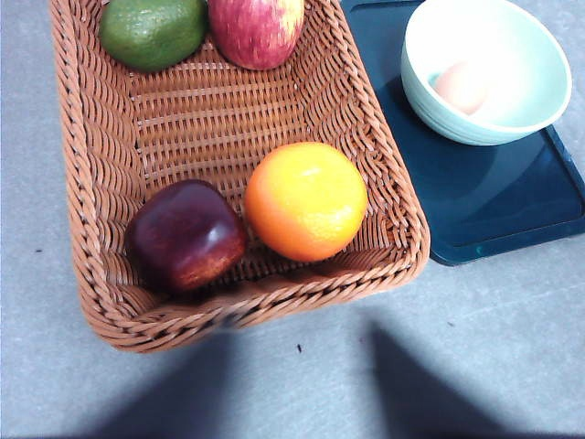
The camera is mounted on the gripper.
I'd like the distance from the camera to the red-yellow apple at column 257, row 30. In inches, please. 11.4
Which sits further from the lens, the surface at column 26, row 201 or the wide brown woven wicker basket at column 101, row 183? surface at column 26, row 201
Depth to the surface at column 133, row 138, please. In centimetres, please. 29.5
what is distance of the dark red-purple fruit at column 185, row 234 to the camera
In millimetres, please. 219
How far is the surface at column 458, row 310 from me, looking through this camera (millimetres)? 304
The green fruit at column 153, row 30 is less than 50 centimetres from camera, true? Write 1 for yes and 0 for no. 1
